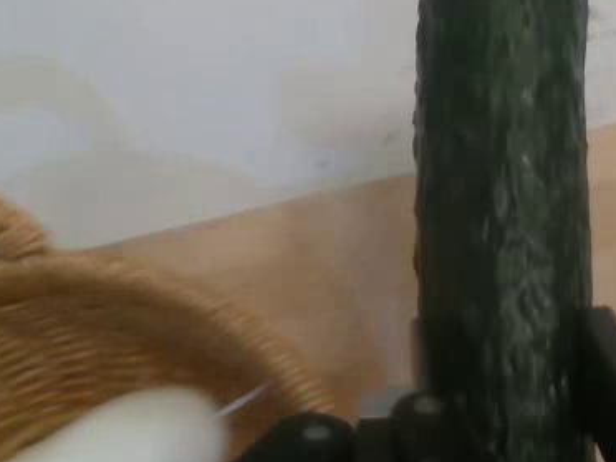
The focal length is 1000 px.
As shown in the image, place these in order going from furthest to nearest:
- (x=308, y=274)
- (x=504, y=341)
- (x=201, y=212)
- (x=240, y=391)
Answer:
(x=201, y=212) → (x=308, y=274) → (x=240, y=391) → (x=504, y=341)

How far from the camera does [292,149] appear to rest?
0.416 metres

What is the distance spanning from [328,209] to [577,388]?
0.735 ft

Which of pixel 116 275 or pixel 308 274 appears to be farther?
pixel 308 274

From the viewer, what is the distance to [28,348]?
376 mm

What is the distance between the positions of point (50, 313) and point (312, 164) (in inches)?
4.75

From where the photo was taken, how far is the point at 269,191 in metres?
0.413

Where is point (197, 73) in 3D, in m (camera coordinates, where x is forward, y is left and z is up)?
(0.442, 0.049, 0.070)

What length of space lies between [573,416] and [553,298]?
0.78 inches

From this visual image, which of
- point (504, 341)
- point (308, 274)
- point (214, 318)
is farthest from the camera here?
point (308, 274)

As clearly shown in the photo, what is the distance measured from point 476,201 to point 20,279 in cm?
19.8

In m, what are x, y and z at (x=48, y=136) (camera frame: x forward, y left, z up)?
(0.455, 0.116, 0.043)

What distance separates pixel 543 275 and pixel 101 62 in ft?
1.080

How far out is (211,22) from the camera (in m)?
0.450

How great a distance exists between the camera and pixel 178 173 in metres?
0.428

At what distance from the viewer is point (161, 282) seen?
31.4cm

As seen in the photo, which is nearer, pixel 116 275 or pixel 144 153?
pixel 116 275

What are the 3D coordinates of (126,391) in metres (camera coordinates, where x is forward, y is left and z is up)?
(0.374, 0.067, -0.059)

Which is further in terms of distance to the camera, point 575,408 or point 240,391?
point 240,391

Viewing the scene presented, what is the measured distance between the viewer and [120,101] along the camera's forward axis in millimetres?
449

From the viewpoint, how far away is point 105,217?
432 mm

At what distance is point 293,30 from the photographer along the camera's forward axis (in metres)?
0.435

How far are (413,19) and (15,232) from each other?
0.629 feet
